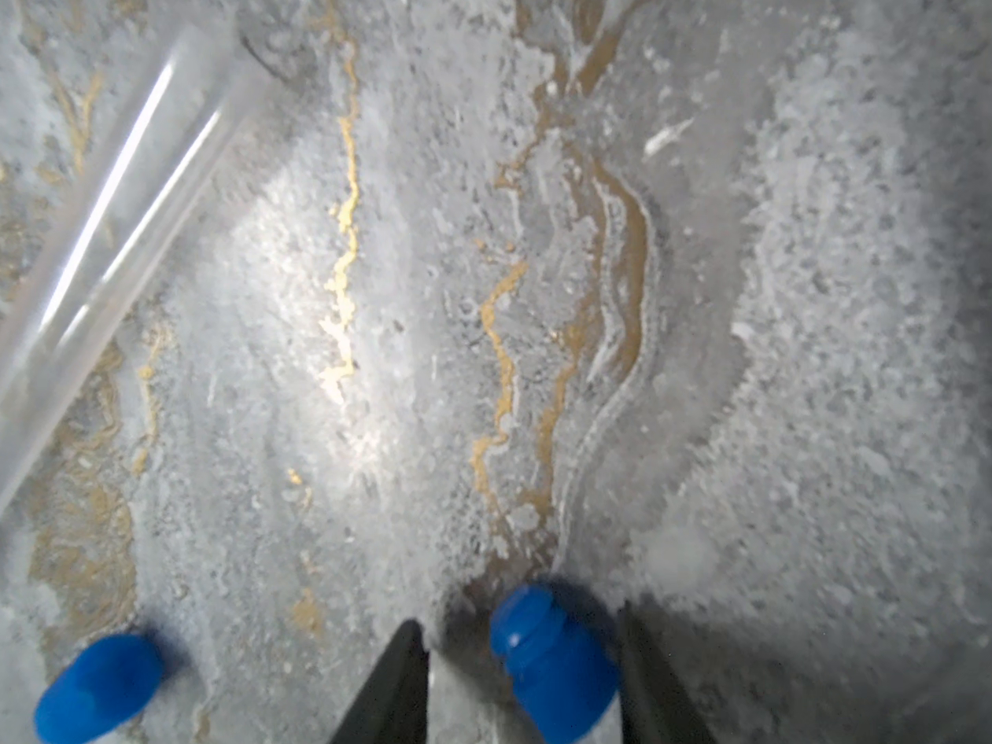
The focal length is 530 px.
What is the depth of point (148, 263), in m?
0.098
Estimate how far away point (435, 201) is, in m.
0.089
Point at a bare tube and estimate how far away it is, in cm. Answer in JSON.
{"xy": [201, 84], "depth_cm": 9.1}
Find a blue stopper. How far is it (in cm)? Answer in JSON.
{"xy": [102, 690], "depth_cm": 10.3}
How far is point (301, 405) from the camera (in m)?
0.098
